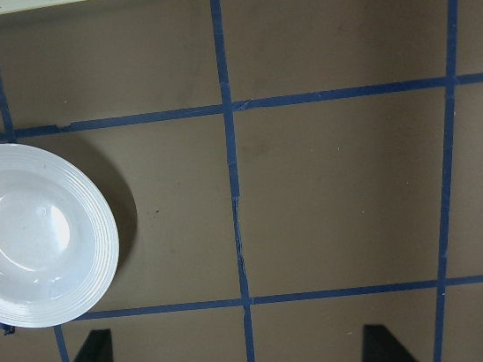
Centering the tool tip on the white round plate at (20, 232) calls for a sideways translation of nine inches to the left.
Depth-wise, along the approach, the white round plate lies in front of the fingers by thirteen inches.
